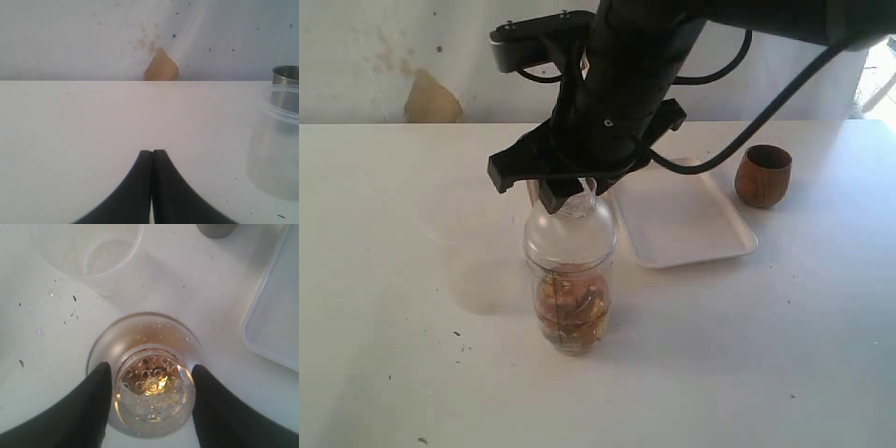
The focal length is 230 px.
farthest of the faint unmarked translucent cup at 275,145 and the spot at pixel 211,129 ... The spot at pixel 211,129
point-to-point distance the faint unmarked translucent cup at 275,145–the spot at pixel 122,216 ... 12.1 in
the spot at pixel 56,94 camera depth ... 26.0 in
